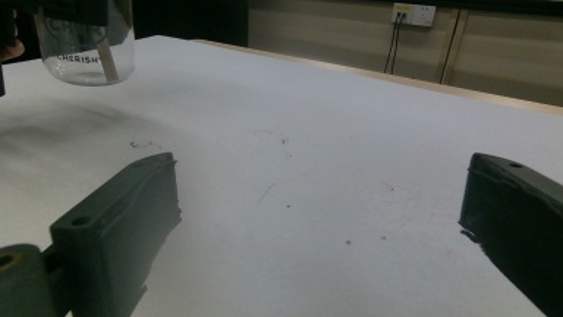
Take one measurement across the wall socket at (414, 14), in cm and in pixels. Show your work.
Actual span ≈ 16.0 cm
Edge pixels: (394, 12), (433, 16)
Span in the image = √((433 - 394)² + (16 - 12)²) = 39 px
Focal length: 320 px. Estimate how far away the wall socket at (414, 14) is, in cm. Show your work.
Depth = focal length · actual span / span in the image = 320 · 16.0 / 39 = 131.3 cm
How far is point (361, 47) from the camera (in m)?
1.500
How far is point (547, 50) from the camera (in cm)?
118.0
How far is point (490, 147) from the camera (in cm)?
28.7
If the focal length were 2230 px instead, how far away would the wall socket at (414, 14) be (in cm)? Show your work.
Depth = focal length · actual span / span in the image = 2230 · 16.0 / 39 = 914.9 cm
